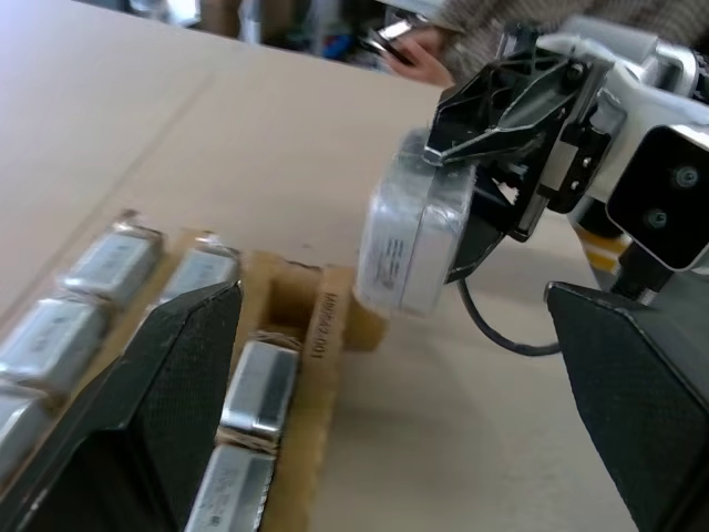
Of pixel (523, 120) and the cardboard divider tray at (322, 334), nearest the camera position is pixel (523, 120).
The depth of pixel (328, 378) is 8.2 inches.
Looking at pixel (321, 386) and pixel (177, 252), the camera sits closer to pixel (321, 386).
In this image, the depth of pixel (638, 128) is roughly 6.1 inches.
